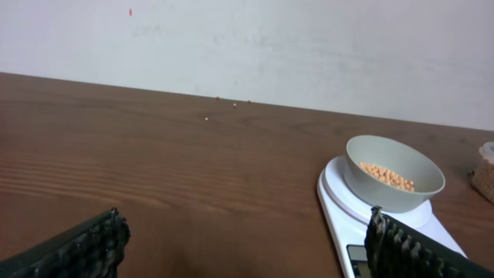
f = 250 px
the scale near (347, 211) lateral side	Right.
the bowl near (374, 150) L/R	Right.
fingertip plane to the scale near (347, 211)	16.7 cm.
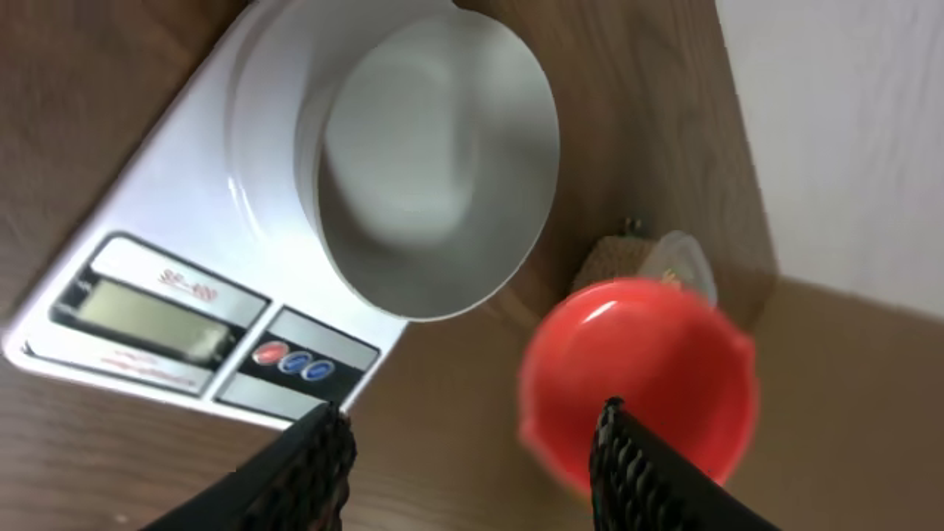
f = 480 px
the white scale near (192, 310) lateral side	Left.
fingertip plane to the white scale near (192, 310)	9.9 cm.
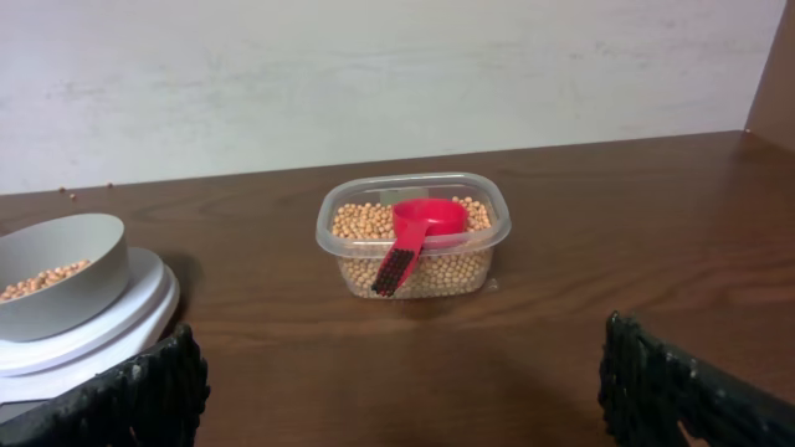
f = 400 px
the red scoop near (435, 211) lateral side	Right.
fingertip plane to the red scoop near (435, 211)	25.3 cm.
